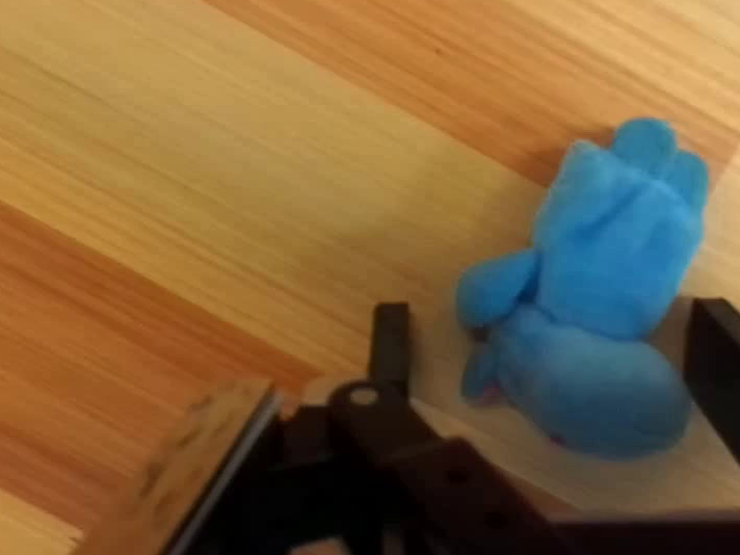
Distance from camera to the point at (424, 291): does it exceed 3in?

yes

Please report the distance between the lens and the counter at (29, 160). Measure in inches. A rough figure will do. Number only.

7

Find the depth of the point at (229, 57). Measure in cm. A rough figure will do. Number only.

17

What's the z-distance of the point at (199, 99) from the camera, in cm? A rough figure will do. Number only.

17

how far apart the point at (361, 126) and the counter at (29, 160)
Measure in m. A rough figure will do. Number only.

0.07

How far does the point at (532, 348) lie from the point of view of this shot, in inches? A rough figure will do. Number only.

6

